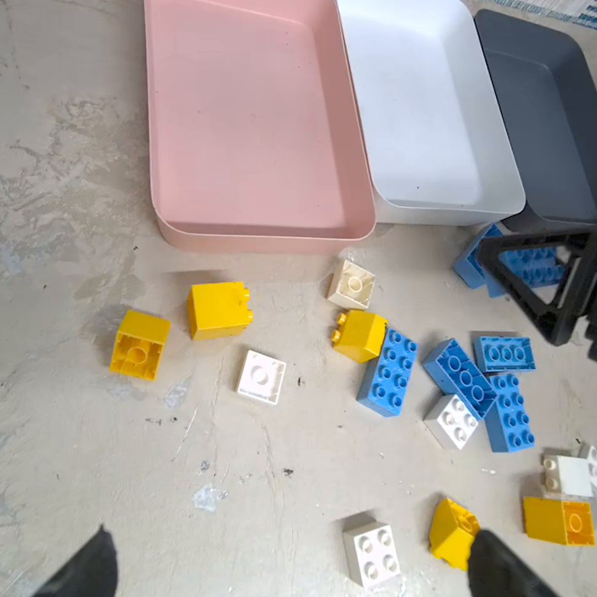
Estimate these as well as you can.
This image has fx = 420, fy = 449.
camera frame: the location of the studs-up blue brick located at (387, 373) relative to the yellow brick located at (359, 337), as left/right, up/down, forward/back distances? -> right: 2.5 centimeters, down: 2.9 centimeters, forward: 0.5 centimeters
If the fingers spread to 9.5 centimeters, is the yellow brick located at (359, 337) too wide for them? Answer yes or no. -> no
